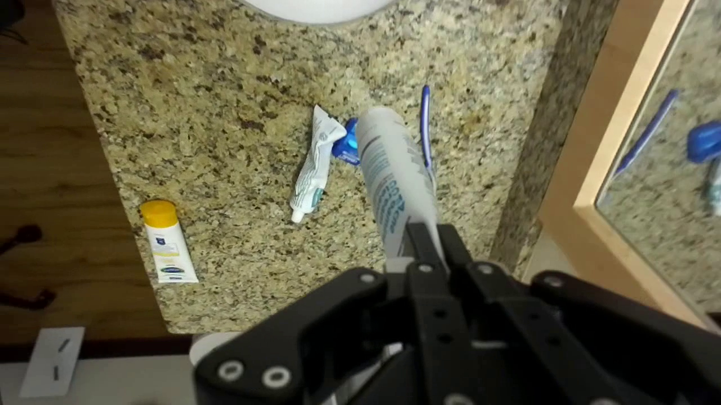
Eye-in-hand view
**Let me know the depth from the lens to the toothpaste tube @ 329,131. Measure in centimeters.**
49.9 centimeters.

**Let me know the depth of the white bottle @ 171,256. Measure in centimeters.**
60.1 centimeters.

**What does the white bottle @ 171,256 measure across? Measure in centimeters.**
4.6 centimeters.

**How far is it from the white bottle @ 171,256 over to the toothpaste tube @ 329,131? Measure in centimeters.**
30.6 centimeters.

